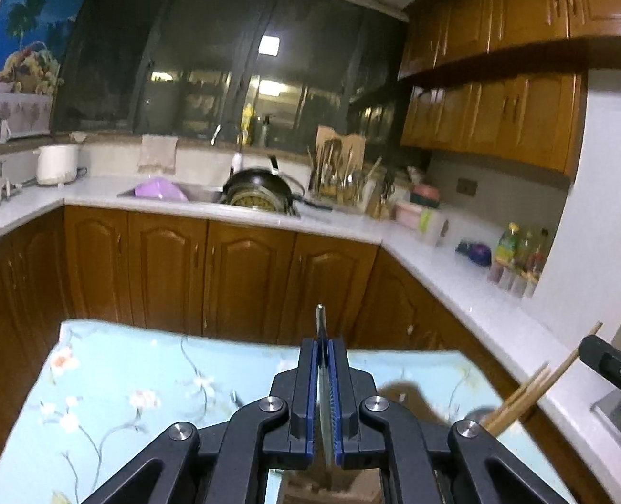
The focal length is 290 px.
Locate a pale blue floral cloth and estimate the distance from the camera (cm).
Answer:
(127, 389), 30.9 cm

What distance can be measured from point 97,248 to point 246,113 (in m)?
1.094

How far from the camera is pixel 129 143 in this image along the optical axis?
1.439 m

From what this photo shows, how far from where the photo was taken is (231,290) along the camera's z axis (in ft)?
3.924

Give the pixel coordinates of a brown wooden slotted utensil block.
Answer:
(332, 501)

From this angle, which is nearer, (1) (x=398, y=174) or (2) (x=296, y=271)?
(2) (x=296, y=271)

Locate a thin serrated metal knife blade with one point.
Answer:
[321, 327]

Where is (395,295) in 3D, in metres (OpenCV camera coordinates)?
(0.324, 0.165, 1.092)

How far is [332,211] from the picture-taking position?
146.7cm

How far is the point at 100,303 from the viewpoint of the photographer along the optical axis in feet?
3.703

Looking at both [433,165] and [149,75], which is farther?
[433,165]

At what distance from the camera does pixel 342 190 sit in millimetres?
1588

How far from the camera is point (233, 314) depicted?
1230mm

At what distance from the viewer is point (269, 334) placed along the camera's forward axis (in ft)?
4.198

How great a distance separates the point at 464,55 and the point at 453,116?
13.72 inches

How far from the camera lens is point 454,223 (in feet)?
5.129

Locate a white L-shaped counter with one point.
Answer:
[452,274]

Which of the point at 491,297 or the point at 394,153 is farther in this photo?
the point at 394,153

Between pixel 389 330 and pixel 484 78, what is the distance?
47.26 inches

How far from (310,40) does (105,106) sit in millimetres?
1307

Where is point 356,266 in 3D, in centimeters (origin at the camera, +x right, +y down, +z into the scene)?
(19.3, 6.1, 123.1)
